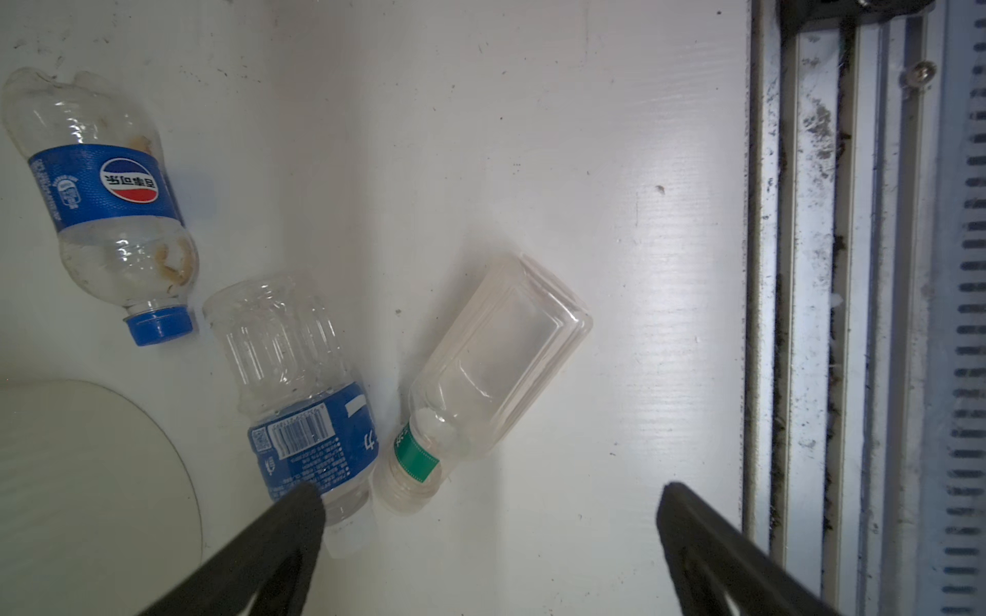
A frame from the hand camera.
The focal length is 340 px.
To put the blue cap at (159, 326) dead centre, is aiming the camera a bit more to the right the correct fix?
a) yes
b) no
b) no

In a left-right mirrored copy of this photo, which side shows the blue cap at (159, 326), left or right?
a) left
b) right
b) right

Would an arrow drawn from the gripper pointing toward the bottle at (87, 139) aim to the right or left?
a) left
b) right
a) left

